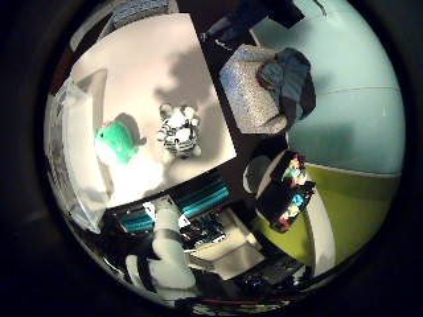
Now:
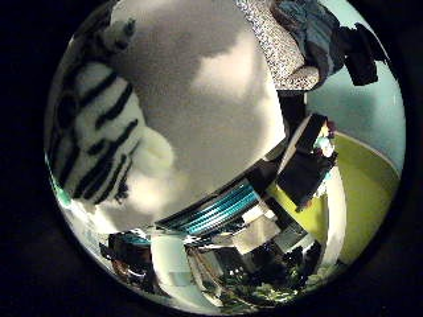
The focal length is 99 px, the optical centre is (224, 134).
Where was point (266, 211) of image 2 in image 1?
[247, 235]
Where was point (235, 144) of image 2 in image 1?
[216, 154]
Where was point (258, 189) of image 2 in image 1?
[243, 221]
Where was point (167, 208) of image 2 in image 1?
[188, 175]
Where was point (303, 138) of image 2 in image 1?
[276, 170]
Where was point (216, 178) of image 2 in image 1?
[208, 165]
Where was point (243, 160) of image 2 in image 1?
[218, 160]
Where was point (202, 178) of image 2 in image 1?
[204, 163]
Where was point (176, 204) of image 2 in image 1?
[192, 173]
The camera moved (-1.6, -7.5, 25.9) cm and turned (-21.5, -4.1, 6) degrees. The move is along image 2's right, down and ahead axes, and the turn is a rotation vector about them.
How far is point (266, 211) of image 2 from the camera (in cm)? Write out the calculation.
Same point in image 1: (247, 235)
Lens distortion: too large to triangulate
Depth by eye ≈ 79.5 cm
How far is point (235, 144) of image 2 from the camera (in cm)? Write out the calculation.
Same point in image 1: (216, 154)
Lens distortion: small
Without the rotation = (216, 154) rotated by (21.5, 4.1, -6) degrees = (223, 117)
Shift in y = 117 - 144 = -27 px
Pixels from centre = 117 - 134 = -17 px
Depth = (focal length · move down - pixels from centre · move ahead) / shift = (99 · (-7.5) - (-17) · 25.9) / (-27) = (-742.5 - (-440.3)) / (-27) = -302.2 / (-27) = 11.2 cm
